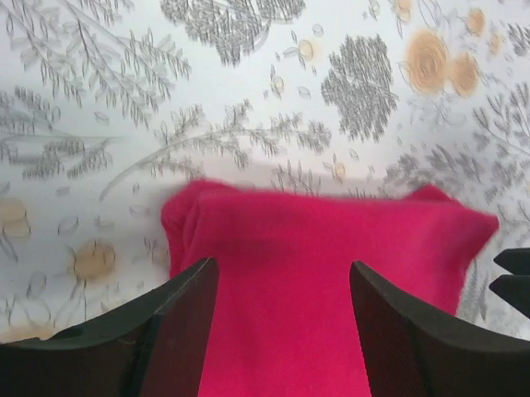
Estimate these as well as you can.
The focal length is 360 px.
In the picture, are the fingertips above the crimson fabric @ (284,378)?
yes
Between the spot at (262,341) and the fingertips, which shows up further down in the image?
the spot at (262,341)
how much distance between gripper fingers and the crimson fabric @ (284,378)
3.6 inches
